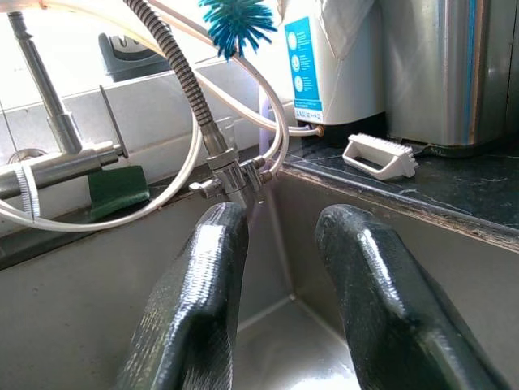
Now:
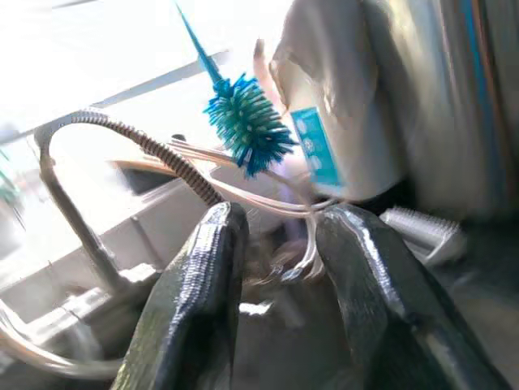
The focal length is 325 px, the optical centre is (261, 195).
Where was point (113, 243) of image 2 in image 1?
[78, 110]
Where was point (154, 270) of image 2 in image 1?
[116, 148]
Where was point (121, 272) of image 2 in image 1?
[81, 141]
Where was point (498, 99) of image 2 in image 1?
[486, 29]
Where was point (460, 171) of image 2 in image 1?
[432, 101]
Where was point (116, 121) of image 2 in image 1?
out of view
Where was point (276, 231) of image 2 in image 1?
[246, 145]
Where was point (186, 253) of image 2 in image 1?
on the gripper
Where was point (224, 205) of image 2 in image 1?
on the gripper
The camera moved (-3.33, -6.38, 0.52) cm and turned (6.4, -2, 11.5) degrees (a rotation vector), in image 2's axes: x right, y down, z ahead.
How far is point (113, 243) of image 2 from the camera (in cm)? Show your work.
In image 1: (78, 110)
Lens distortion: small
Corrected for the turn = (78, 110) rotated by (-6.4, 2, -11.5) degrees = (86, 184)
Parallax in y = 184 − 243 = -59 px
Pixels from centre = 184 − 195 = -11 px
Depth = (focal length × move down − pixels from centre × move ahead) ÷ parallax = (325 × (-6.38) − (-11) × 0.52) ÷ (-59) = (-2073.5 − (-5.72)) ÷ (-59) = -2067.78 ÷ (-59) = 35.0 cm
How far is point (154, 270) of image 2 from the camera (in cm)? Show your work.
In image 1: (116, 148)
Lens distortion: small
Corrected for the turn = (116, 148) rotated by (-6.4, 2, -11.5) degrees = (127, 213)
Parallax in y = 213 − 270 = -57 px
Pixels from centre = 213 − 195 = 18 px
Depth = (focal length × move down − pixels from centre × move ahead) ÷ parallax = (325 × (-6.38) − 18 × 0.52) ÷ (-57) = (-2073.5 − 9.36) ÷ (-57) = -2082.86 ÷ (-57) = 36.5 cm
